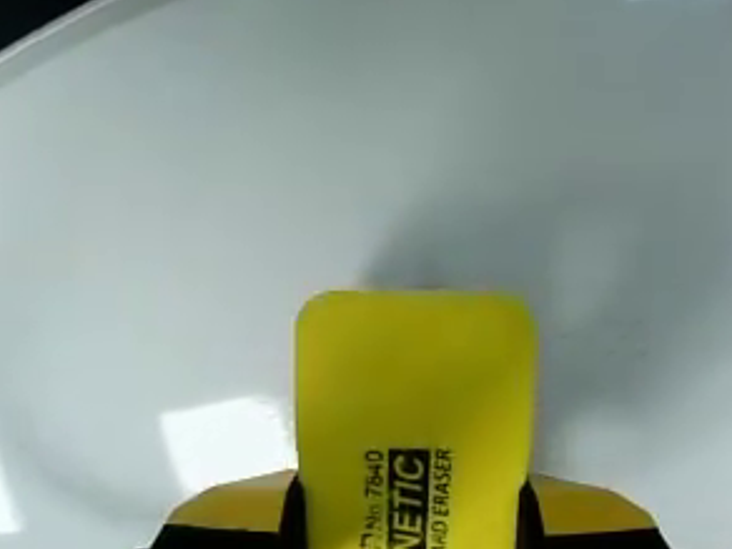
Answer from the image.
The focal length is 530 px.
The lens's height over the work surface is 0.150 m.
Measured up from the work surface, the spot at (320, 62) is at 0.000 m.
